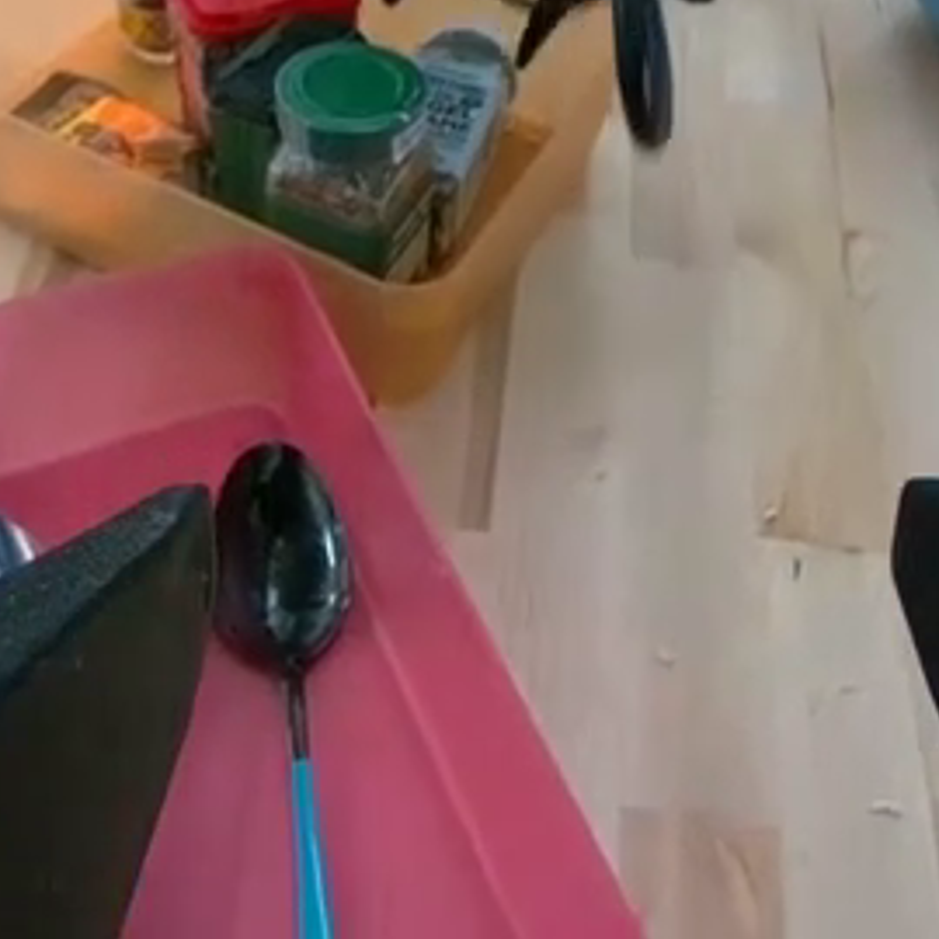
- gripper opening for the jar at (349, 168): 4.8 centimetres
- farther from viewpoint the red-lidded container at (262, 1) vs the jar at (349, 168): the red-lidded container
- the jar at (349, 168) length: 6.7 centimetres
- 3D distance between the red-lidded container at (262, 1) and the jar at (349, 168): 10.2 centimetres
